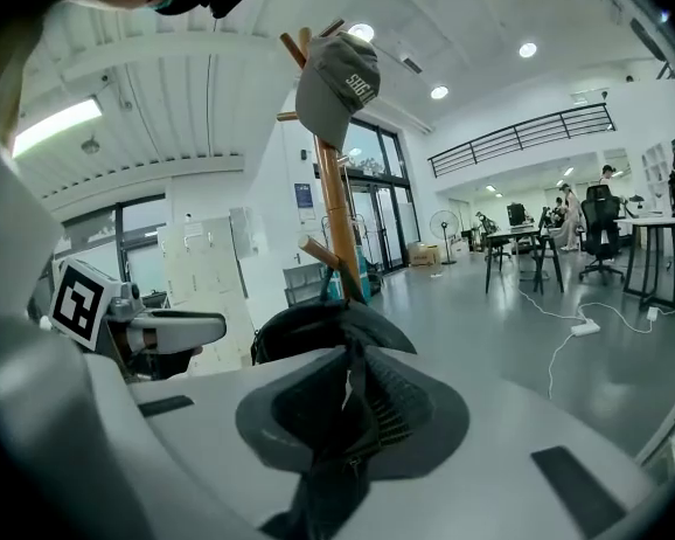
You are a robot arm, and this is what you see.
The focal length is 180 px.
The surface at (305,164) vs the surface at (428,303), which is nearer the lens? the surface at (428,303)
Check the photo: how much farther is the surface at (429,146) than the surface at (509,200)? 3.8 ft
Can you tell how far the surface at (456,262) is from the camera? 13.4 ft
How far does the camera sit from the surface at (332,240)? 0.9 ft
